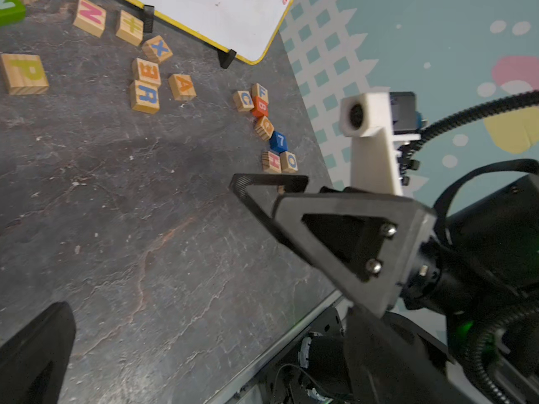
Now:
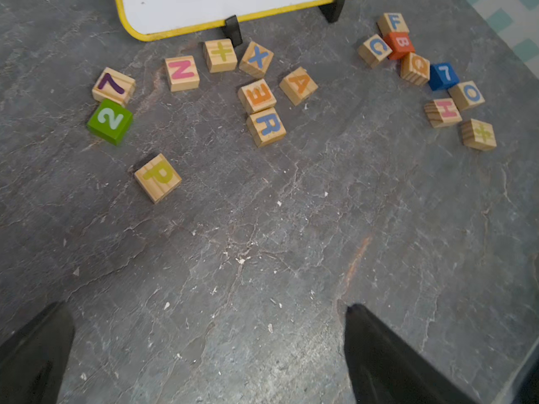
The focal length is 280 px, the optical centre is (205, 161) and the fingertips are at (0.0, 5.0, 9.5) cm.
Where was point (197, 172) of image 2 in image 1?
[67, 95]
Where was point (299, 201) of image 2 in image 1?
[148, 165]
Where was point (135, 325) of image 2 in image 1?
out of view
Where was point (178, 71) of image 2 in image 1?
[87, 12]
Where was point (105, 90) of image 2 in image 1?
out of view
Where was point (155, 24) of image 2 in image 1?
out of view
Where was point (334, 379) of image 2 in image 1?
[119, 313]
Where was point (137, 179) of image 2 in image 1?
[1, 62]
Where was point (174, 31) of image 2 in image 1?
out of view
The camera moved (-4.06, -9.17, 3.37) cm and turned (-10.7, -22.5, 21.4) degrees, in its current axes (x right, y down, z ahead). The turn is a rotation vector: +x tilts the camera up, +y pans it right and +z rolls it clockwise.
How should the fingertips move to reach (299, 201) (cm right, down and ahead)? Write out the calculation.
In image 1: (148, 165)
Lens distortion: small
Corrected for the turn = (148, 165) rotated by (10.7, 22.5, -21.4) degrees = (253, 113)
Disparity in y = 113 - 201 = -88 px
Pixels from centre = 113 - 161 = -48 px
Depth = (focal length · move down - pixels from centre · move ahead) / disparity = (280 · (-9.17) - (-48) · 3.37) / (-88) = (-2567.6 - (-161.76)) / (-88) = -2405.84 / (-88) = 27.3 cm
Right of the camera ≈ 9.2 cm
Down from the camera ≈ 3.7 cm
Offset = (right, down, depth) - fingertips = (9.2, 3.7, 27.3) - (0.0, 5.0, 9.5) = (9.2, -1.3, 17.8) cm
Between the fingers? no
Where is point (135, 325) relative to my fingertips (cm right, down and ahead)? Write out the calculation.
In image 1: out of view, so can't triangulate
Estimated depth ≈ 21.8 cm
Right of the camera ≈ -5.4 cm
Down from the camera ≈ 11.9 cm
Offset = (right, down, depth) - fingertips = (-5.4, 11.9, 21.8) - (0.0, 5.0, 9.5) = (-5.4, 6.9, 12.3) cm
Between the fingers? no
